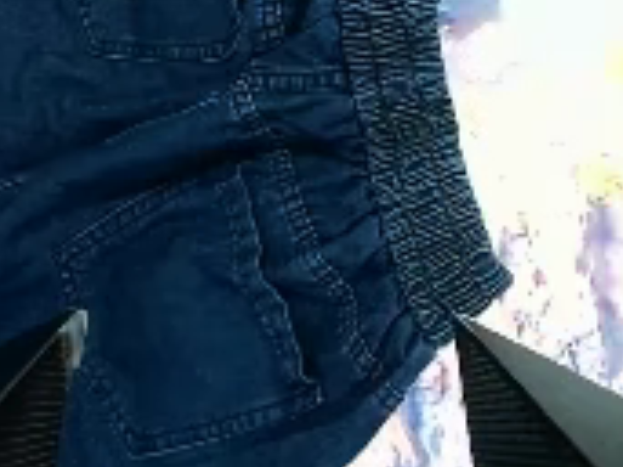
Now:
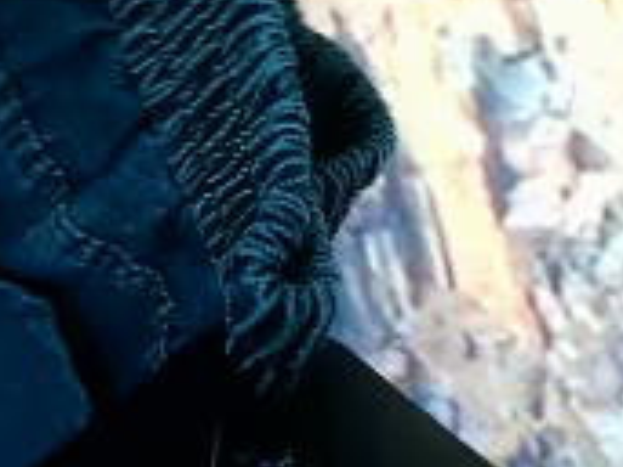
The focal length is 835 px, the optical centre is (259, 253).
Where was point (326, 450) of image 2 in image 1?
on the gripper
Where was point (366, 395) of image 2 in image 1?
on the gripper
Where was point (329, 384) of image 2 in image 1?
on the gripper
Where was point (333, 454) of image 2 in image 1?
on the gripper
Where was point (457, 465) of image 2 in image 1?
on the gripper
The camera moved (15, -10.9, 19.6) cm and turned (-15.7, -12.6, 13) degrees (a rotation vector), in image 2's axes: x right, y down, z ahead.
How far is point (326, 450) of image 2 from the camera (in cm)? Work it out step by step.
Match in image 1: it moves with the camera, so can't triangulate
Depth by eye ≈ 11.6 cm
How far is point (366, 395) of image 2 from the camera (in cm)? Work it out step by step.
Match in image 1: it moves with the camera, so can't triangulate
Depth by eye ≈ 12.2 cm
